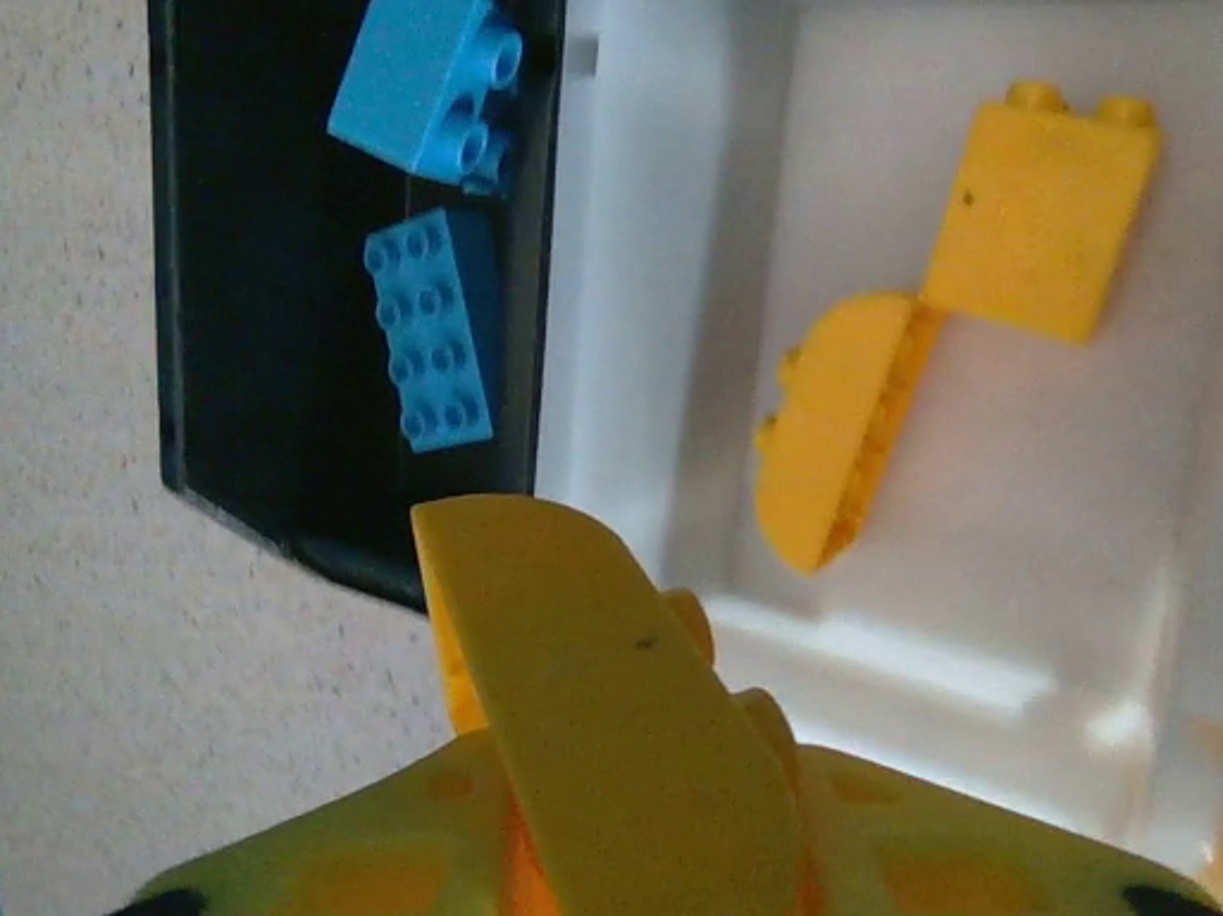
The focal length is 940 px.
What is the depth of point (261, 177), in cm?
23.9
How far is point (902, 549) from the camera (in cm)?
22.5
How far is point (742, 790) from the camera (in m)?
0.077
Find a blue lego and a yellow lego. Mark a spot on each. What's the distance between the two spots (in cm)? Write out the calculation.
Blue lego: pixel (432, 75), depth ≈ 15.9 cm
Yellow lego: pixel (1052, 182), depth ≈ 16.7 cm
Offset in the image plane ≈ 11.1 cm
Depth offset = 16.7 - 15.9 = 0.8 cm
Total distance = sqrt(offset in the image plane^2 + depth offset^2) = sqrt(11.1^2 + 0.8^2) = 11.1 cm
